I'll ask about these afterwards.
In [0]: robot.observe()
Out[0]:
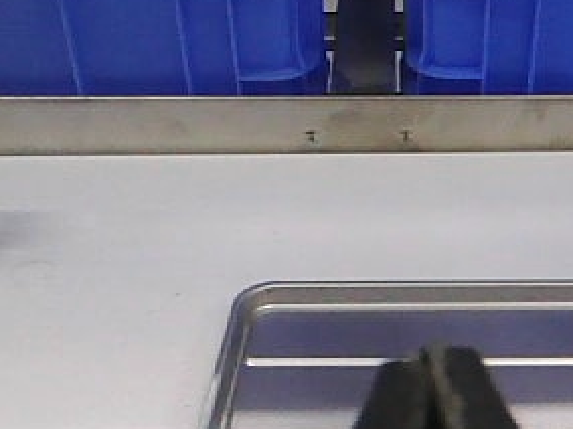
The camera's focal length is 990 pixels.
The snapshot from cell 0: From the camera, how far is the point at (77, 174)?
I'd estimate 59.5 centimeters.
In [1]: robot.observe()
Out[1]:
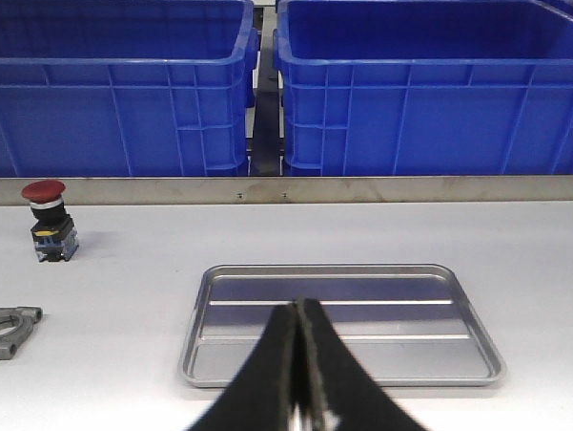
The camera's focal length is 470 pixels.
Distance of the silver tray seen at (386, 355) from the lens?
I'd estimate 36.2 centimeters.
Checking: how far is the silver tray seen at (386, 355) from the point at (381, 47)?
It's about 60.1 centimeters.
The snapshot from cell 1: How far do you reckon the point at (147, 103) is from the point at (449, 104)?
Around 34.7 centimeters, point to point.
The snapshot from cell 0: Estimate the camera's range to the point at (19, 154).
The camera is 62.4 centimeters from the point at (19, 154).
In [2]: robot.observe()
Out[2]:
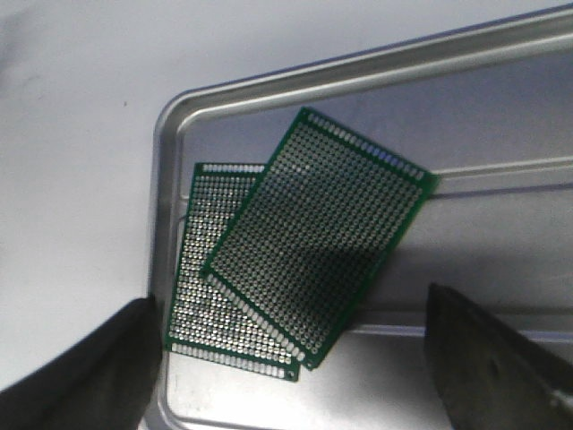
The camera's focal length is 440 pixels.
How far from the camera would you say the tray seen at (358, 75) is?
Maybe 17.2 centimeters.
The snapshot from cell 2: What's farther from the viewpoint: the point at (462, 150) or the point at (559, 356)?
That would be the point at (462, 150).
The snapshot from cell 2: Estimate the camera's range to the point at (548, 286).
It's about 13.5 centimeters away.
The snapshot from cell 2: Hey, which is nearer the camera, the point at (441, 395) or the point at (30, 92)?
It looks like the point at (441, 395) is nearer.
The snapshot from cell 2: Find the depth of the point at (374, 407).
I'd say 14.8 centimeters.
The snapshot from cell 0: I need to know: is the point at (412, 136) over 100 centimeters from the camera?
nope
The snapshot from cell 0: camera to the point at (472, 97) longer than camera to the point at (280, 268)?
yep
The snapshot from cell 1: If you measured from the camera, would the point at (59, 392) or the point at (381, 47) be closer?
It's the point at (59, 392).
